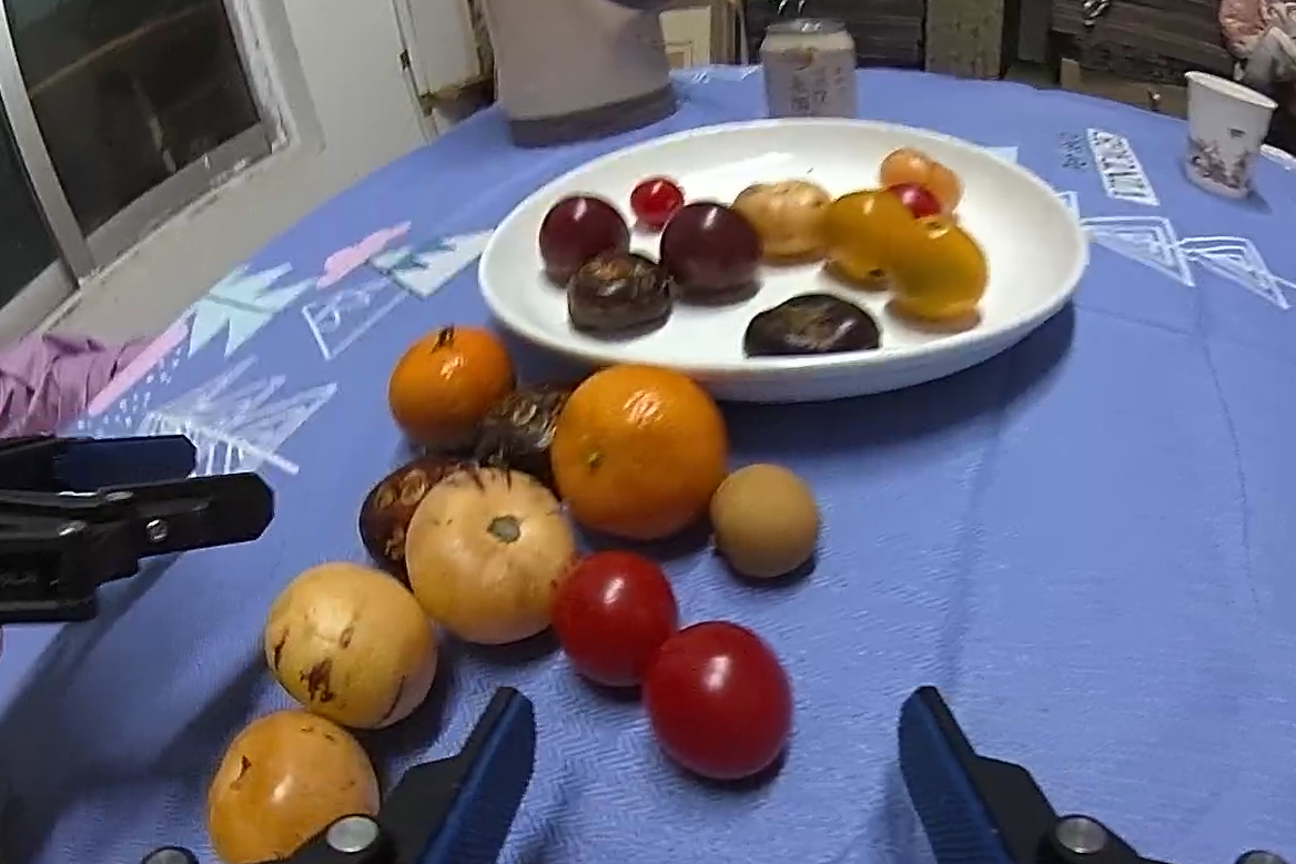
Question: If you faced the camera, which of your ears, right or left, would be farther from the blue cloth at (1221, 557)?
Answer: right

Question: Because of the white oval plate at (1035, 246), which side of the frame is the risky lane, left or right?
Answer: right

